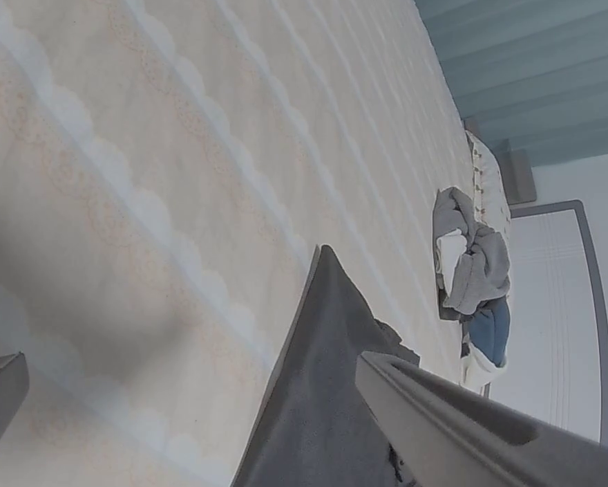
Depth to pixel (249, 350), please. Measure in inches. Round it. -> Roughly 8 in from the viewpoint.
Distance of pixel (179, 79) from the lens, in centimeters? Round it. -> Roughly 17 cm.
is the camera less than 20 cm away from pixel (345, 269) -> no
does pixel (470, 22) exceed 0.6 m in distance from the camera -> yes
